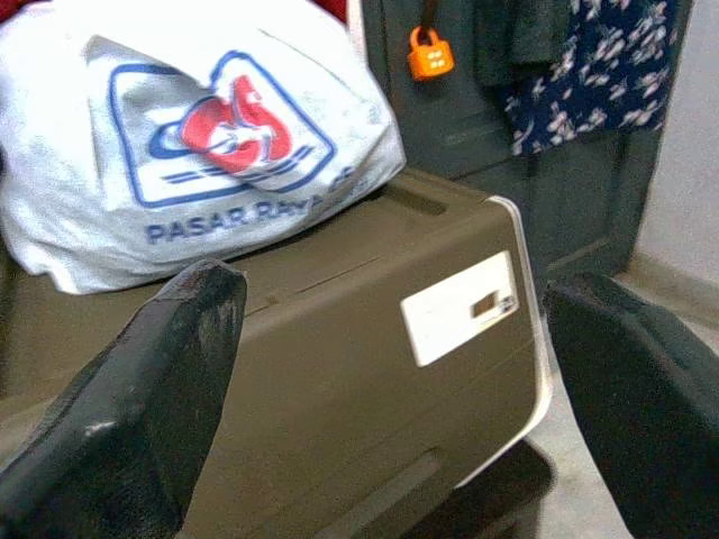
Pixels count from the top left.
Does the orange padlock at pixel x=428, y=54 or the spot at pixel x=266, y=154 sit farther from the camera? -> the orange padlock at pixel x=428, y=54
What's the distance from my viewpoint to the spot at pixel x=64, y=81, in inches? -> ~11.8 in
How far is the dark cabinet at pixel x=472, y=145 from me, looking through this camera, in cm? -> ~88.7 cm
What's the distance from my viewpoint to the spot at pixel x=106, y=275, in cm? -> ~33.6 cm
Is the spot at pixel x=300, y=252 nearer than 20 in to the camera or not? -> yes
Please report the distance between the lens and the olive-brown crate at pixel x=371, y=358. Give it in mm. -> ~302 mm
